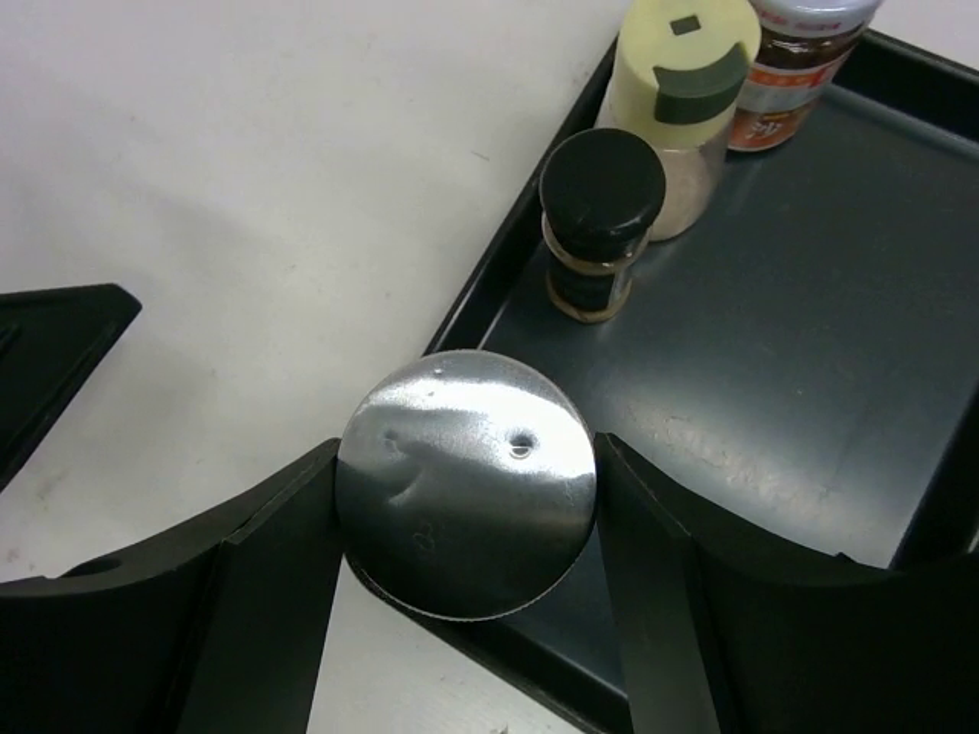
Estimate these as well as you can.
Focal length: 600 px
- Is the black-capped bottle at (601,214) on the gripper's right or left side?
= right
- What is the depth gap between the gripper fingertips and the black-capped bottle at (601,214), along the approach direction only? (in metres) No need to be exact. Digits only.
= 0.08
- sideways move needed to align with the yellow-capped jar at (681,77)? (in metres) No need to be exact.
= right 0.07
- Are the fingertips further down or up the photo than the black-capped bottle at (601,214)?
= down
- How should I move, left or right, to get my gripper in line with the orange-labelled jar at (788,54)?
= right
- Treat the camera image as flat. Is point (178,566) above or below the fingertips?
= below
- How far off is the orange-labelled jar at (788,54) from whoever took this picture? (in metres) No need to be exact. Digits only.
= 0.23
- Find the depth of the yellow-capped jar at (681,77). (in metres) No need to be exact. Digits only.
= 0.20
